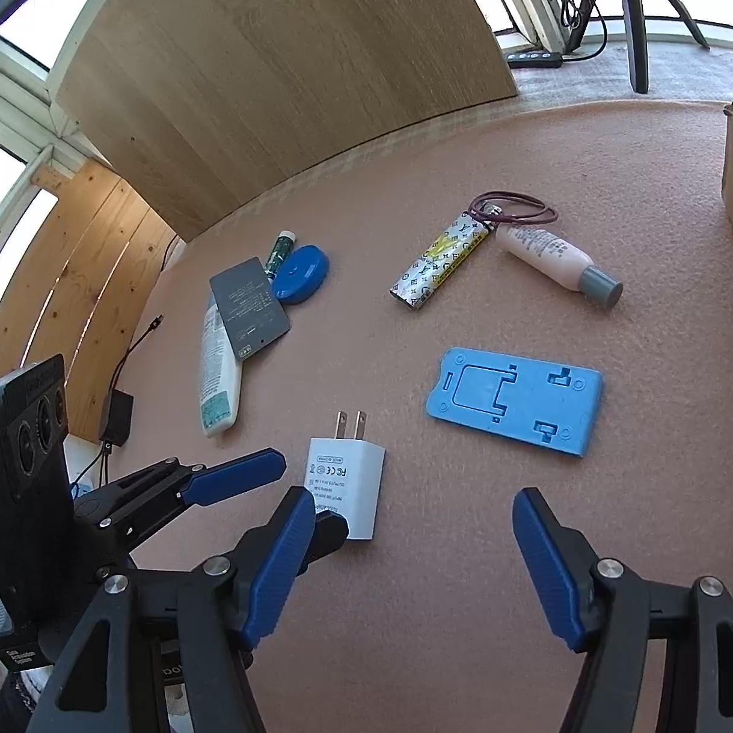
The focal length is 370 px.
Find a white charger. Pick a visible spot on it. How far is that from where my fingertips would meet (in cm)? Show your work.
Where the fingertips would meet: at (415, 499), depth ≈ 12.9 cm
White charger: at (344, 469), depth ≈ 16.7 cm
Ahead = object depth − fingertip depth = 16.7 − 12.9 = 3.8 cm
Right of the fingertips ≈ -3.2 cm
Down from the fingertips ≈ -0.3 cm
Total distance = √(ahead² + right² + down²) = √(3.8² + (-3.2)² + (-0.3)²) = 5.0 cm
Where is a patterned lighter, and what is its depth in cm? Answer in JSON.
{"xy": [432, 268], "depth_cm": 19.9}
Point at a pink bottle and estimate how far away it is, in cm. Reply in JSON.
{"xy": [542, 249], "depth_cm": 16.0}
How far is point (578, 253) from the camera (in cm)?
15.1
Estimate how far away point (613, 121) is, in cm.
18.5
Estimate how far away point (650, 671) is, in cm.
9.3
